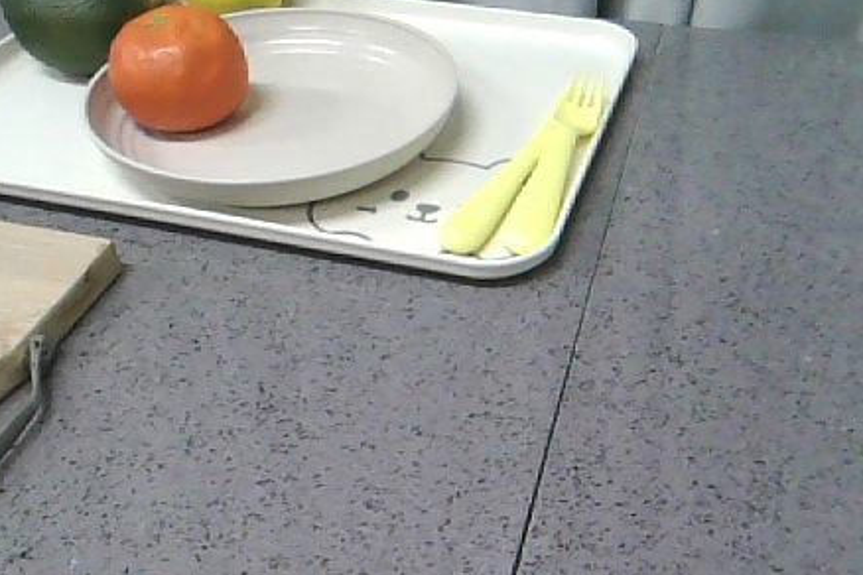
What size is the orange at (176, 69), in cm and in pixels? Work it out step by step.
Real size ≈ 7.1 cm
Edges: (114, 90), (243, 47)
Size in pixels = √((243 − 114)² + (90 − 47)²) = 136 px
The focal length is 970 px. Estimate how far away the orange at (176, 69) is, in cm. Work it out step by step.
Depth = focal length × real size / size in pixels = 970 × 7.1 / 136 = 50.6 cm
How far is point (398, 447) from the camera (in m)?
0.375
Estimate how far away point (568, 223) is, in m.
0.480
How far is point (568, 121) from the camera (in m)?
0.528
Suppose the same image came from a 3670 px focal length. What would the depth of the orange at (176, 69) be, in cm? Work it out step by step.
Depth = focal length × real size / size in pixels = 3670 × 7.1 / 136 = 191.6 cm
